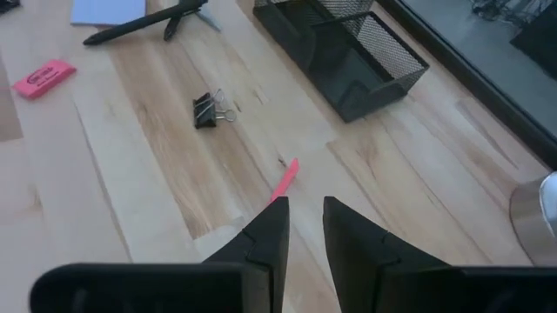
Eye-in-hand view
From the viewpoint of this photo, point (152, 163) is 9.7 inches away.
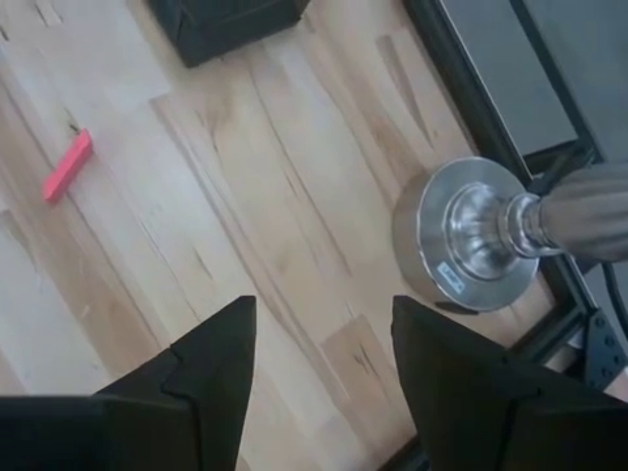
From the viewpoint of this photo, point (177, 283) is 11.2 inches away.
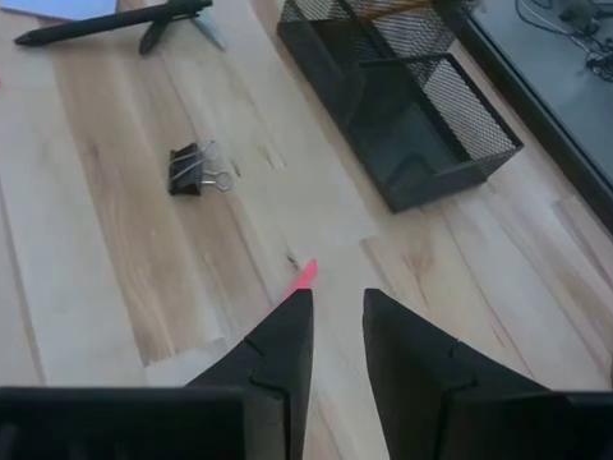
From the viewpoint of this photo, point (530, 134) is 16.4 inches away.
